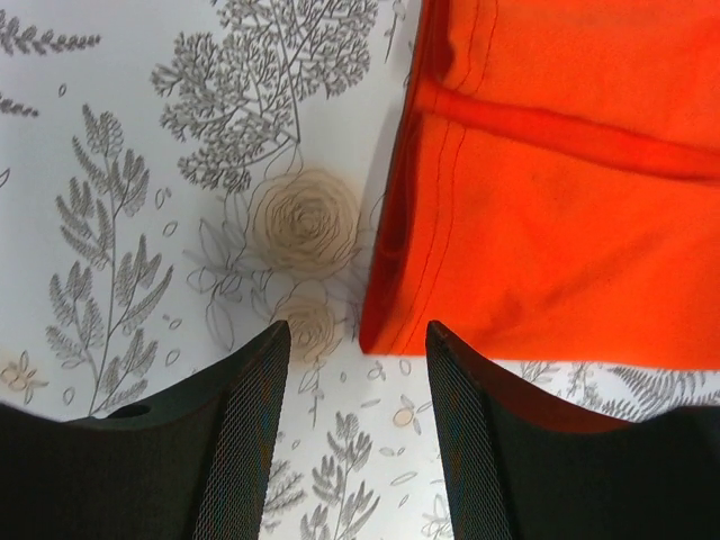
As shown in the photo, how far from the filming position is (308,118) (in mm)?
149

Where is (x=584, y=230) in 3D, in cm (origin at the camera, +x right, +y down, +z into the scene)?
(9.2, -1.8, 18.1)

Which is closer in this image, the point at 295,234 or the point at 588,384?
the point at 295,234

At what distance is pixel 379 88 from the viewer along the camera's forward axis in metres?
0.15

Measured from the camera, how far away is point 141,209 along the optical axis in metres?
0.14

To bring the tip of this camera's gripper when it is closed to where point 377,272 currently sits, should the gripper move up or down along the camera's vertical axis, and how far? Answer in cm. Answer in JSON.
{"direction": "up", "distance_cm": 2.0}

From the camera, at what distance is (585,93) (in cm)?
15.6

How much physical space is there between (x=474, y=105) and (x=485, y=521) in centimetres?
12.5

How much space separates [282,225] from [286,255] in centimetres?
1.1

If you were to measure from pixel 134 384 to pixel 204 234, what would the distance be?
0.06 m

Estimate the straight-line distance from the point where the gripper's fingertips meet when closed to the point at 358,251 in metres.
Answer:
0.03

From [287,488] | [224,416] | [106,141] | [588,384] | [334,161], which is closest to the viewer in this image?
[224,416]

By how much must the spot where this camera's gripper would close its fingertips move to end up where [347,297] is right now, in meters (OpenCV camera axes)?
(-0.004, -0.010, 0.023)

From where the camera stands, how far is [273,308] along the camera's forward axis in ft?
0.54

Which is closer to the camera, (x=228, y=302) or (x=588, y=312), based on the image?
(x=228, y=302)

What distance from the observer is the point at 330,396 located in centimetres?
18.4

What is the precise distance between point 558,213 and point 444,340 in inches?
3.40

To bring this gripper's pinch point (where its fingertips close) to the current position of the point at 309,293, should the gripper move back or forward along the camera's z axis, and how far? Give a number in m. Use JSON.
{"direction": "forward", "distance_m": 0.018}

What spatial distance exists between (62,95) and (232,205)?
5.7 centimetres

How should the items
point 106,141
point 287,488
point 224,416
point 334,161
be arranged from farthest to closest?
point 287,488 → point 334,161 → point 106,141 → point 224,416

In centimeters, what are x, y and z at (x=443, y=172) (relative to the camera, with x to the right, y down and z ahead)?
(2.8, -3.5, 15.0)

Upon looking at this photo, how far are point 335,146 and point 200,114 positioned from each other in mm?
45

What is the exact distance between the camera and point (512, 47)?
14.3cm

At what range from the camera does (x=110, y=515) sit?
0.05 meters

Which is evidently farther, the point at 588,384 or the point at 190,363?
the point at 588,384

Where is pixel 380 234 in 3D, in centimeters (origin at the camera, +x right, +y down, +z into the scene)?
(0.8, -1.5, 16.7)

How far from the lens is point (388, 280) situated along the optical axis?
0.17 m
